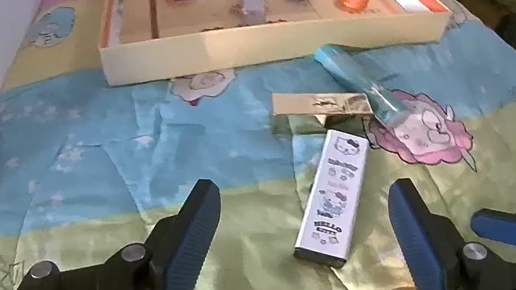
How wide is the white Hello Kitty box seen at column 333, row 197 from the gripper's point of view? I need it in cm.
I'd estimate 2.5 centimeters.

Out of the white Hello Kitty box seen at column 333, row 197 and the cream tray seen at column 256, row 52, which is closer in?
It's the white Hello Kitty box.

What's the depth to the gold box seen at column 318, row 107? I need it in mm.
Its depth is about 198 millimeters.

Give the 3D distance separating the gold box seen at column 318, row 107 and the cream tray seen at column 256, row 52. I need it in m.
My estimate is 0.067 meters.

